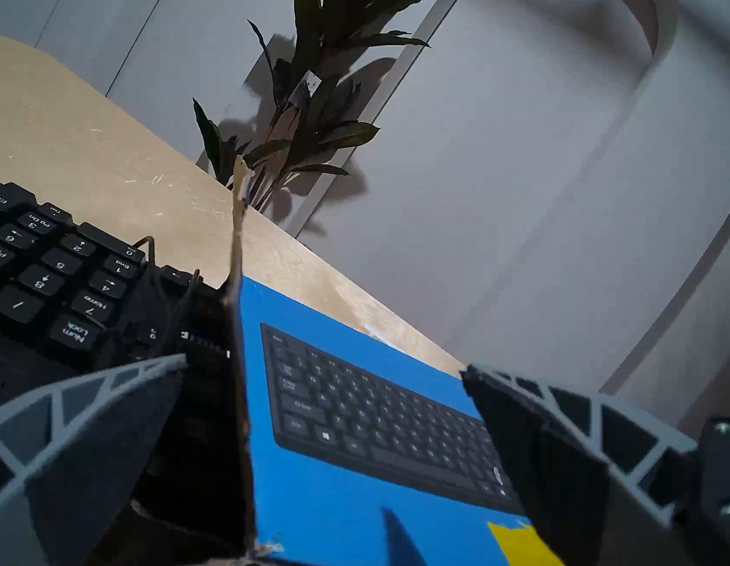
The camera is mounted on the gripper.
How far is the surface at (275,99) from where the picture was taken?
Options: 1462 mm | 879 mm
1462 mm
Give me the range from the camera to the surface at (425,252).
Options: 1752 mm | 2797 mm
1752 mm
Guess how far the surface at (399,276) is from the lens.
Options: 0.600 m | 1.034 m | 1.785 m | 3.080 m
1.785 m
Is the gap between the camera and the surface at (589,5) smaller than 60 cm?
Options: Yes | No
No
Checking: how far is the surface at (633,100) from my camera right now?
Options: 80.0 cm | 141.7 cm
141.7 cm
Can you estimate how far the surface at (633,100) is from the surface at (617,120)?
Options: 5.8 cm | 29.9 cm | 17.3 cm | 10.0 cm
10.0 cm
